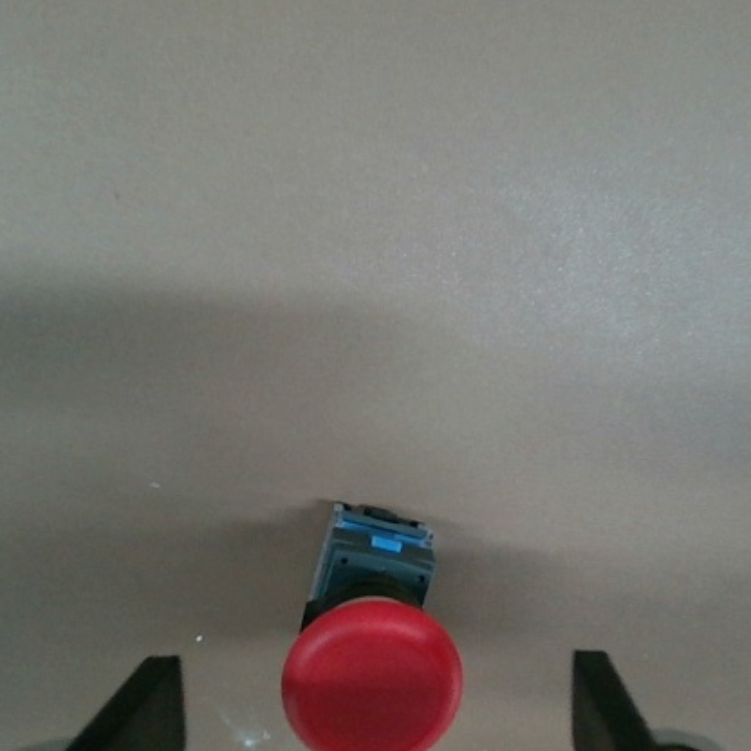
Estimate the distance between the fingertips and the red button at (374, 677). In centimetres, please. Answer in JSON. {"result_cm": 2.2}
